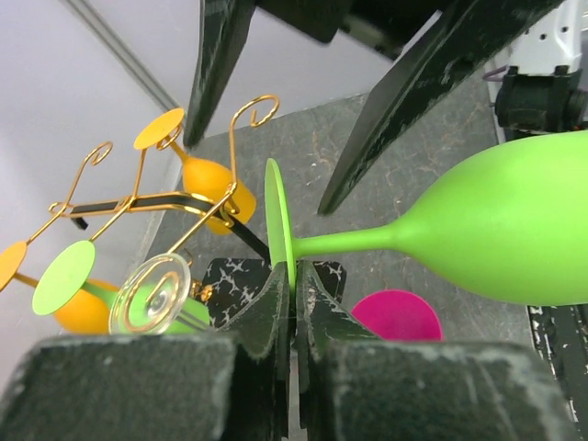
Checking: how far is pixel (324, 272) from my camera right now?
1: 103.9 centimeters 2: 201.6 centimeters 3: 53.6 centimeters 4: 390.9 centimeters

3: 53.6 centimeters

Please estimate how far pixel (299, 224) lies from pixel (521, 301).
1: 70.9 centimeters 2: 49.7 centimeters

2: 49.7 centimeters

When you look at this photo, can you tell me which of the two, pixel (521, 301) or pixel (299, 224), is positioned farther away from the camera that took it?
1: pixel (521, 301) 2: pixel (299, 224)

2: pixel (299, 224)

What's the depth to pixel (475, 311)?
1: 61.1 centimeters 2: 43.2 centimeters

2: 43.2 centimeters

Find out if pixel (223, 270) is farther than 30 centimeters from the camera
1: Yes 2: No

1: Yes

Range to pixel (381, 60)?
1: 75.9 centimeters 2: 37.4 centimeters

1: 75.9 centimeters

